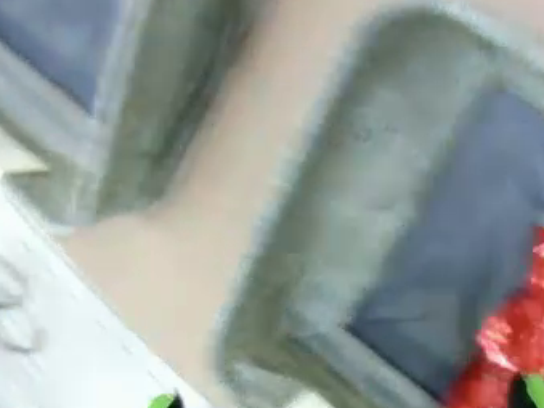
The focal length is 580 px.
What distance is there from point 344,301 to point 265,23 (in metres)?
0.166

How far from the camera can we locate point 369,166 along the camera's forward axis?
281 millimetres

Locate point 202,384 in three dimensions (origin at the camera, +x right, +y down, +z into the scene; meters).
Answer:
(-0.051, 0.129, 0.407)

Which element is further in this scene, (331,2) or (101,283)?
(101,283)

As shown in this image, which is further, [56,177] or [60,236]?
[60,236]

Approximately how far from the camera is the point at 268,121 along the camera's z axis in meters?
0.341

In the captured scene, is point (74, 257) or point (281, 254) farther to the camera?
point (74, 257)

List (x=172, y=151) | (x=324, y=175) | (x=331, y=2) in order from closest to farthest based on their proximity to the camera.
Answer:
(x=324, y=175) → (x=331, y=2) → (x=172, y=151)

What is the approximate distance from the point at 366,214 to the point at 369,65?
0.317ft

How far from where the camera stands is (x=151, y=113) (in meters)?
0.311

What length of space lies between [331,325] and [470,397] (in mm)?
98

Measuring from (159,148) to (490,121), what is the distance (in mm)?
188

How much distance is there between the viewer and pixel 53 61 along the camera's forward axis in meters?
0.416

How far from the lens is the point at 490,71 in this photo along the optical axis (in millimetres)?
263

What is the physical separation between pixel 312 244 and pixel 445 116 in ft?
0.320

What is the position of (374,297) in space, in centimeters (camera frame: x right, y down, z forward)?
(5.8, 5.3, 32.4)

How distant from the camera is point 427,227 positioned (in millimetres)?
302

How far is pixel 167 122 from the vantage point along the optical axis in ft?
1.093

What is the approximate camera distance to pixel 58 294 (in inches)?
26.73

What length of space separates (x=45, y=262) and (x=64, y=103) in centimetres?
32.2

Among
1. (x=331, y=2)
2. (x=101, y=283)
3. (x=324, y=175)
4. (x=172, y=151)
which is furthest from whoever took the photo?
(x=101, y=283)

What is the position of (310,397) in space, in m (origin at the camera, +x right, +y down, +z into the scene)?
(0.020, 0.105, 0.305)

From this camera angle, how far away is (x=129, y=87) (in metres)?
0.275
